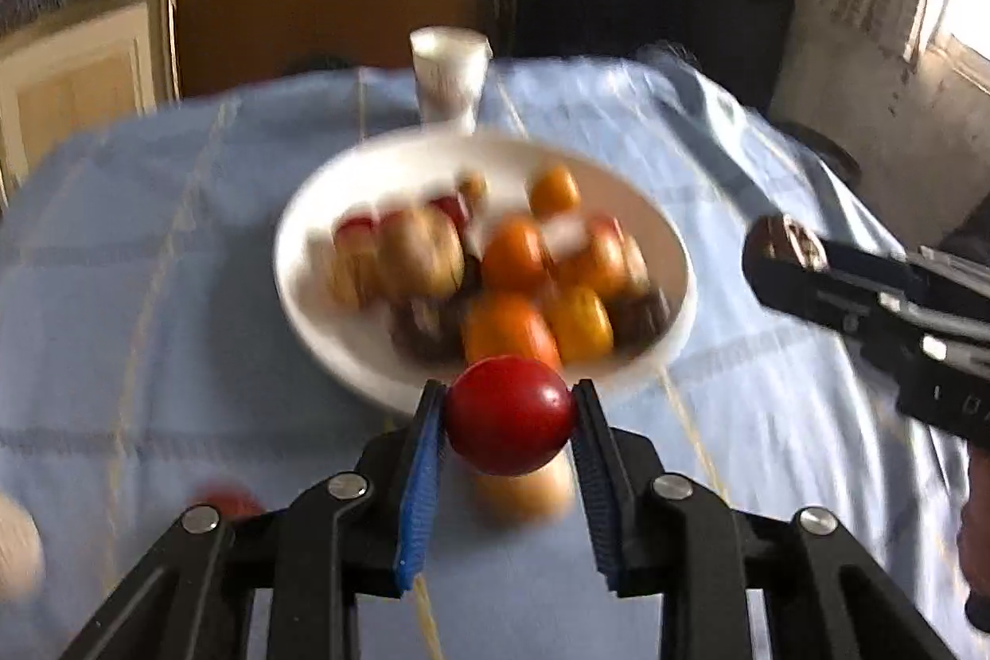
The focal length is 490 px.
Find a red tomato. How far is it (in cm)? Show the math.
Pixel: (508, 409)
Endpoints: (466, 460), (550, 368)
Apparent size = √((550 - 466)² + (460 - 368)²) = 125 px
True size ≈ 2.9 cm
Distance from the camera = focal length × true size / apparent size = 490 × 2.9 / 125 = 11.4 cm
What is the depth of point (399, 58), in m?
1.176
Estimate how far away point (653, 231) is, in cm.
33.0
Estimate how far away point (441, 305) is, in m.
0.253
